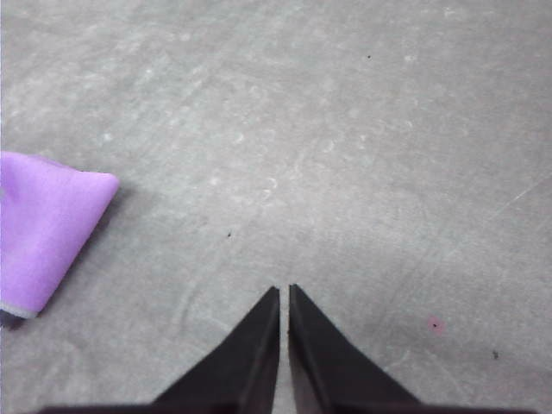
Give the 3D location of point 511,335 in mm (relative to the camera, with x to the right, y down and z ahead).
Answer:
(142, 81, 245)

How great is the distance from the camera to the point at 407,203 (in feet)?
0.996

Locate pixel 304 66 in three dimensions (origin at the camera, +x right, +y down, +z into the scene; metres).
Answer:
(0.021, -0.145, 0.406)

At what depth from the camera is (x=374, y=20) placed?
1.436ft

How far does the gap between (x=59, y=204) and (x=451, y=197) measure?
12.28 inches

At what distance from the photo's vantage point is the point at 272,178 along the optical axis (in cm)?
33.0

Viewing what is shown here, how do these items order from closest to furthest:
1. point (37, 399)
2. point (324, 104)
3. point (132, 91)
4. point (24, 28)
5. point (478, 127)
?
1. point (37, 399)
2. point (478, 127)
3. point (324, 104)
4. point (132, 91)
5. point (24, 28)

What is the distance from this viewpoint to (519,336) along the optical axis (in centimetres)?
24.3

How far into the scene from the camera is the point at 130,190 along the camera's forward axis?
34.0cm

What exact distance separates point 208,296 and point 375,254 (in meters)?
0.124

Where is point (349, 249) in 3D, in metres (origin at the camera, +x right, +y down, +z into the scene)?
(0.049, 0.032, 0.287)

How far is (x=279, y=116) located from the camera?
0.370 metres

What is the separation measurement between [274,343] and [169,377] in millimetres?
182

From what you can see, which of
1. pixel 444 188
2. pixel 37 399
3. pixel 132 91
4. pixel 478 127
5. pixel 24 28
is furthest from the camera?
pixel 24 28

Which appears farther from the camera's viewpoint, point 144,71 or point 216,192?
point 144,71

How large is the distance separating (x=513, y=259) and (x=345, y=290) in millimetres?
118

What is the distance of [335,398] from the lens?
0.068m

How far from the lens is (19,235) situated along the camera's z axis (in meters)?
0.317

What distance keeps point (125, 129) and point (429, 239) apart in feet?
0.966

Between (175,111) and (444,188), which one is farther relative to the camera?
(175,111)

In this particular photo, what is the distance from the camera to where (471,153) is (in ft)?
1.064

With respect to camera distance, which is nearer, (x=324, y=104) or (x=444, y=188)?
(x=444, y=188)
